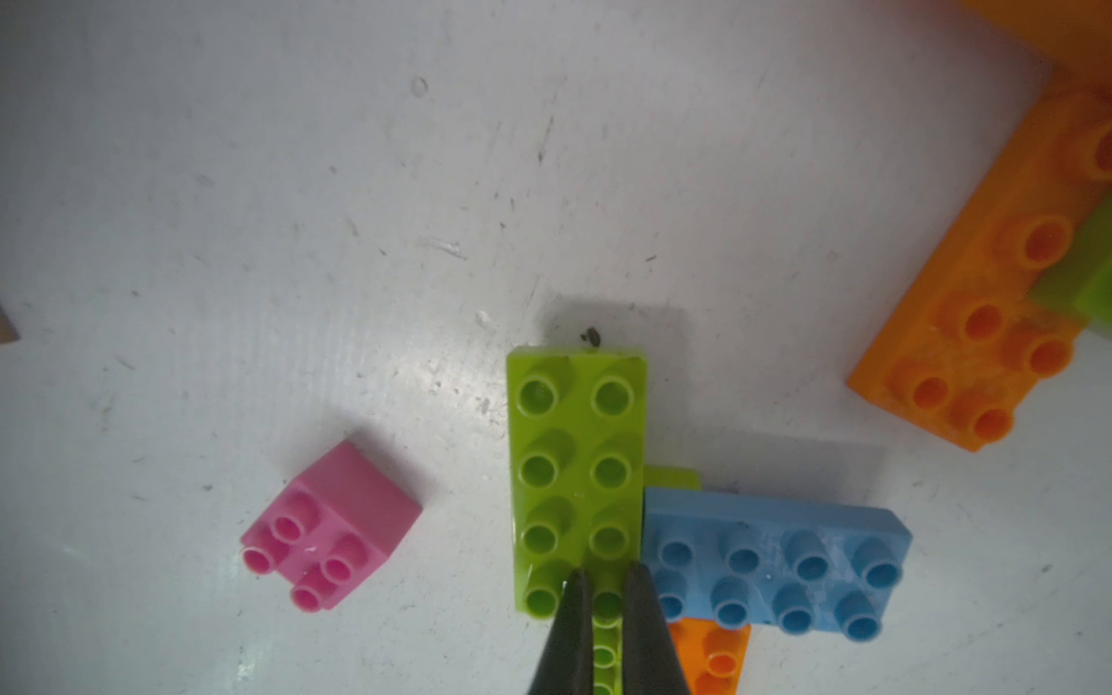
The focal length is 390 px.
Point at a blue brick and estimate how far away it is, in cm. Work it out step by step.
Pixel: (777, 560)
Opposite edges: (767, 624), (780, 499)
Size in the image = √((780 - 767)² + (624 - 499)²) = 126 px
True size ≈ 2.9 cm
Distance = focal length · true size / size in the image = 390 · 2.9 / 126 = 9.0 cm
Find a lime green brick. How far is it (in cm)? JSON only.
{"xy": [574, 470], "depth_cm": 8.5}
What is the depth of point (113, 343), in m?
0.107
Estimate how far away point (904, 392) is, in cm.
8.7
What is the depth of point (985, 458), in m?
0.105
